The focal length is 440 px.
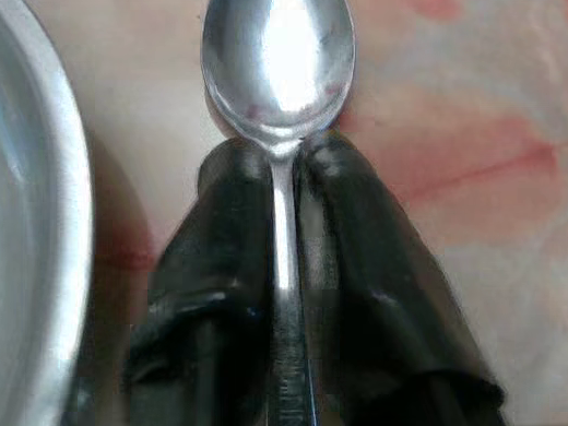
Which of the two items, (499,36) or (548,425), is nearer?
(548,425)

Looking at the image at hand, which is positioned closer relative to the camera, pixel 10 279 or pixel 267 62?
pixel 10 279

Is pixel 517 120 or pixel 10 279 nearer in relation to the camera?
pixel 10 279

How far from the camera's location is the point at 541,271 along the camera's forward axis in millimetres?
101

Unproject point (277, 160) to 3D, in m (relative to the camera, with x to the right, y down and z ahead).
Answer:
(-0.001, -0.013, 0.106)

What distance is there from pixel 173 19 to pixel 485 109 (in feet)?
0.287

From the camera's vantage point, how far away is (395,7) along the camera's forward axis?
12.7cm

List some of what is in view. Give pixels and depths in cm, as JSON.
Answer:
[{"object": "steel spoon", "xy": [280, 44], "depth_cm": 11.2}]

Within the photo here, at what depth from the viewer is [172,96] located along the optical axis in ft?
0.362

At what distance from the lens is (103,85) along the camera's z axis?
0.112m

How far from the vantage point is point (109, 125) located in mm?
108

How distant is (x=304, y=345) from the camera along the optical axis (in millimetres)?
83

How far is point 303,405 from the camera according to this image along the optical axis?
0.079 meters

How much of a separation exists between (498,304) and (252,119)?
7.1 cm

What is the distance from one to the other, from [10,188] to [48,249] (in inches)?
1.30

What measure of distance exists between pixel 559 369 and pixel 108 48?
5.17 inches

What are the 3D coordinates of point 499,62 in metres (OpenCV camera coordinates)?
(0.060, -0.042, 0.123)

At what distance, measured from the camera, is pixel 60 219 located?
0.066 meters
